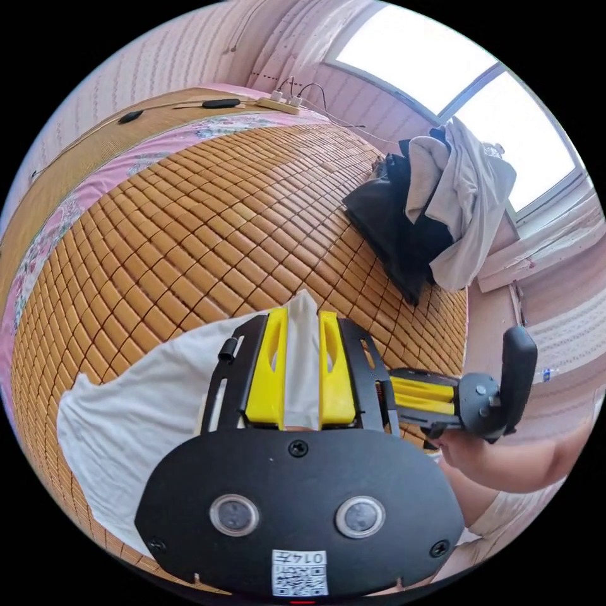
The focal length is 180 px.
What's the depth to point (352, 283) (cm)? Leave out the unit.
27.4
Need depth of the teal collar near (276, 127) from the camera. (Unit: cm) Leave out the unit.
not visible
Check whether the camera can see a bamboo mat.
yes
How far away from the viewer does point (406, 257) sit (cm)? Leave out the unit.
29.1
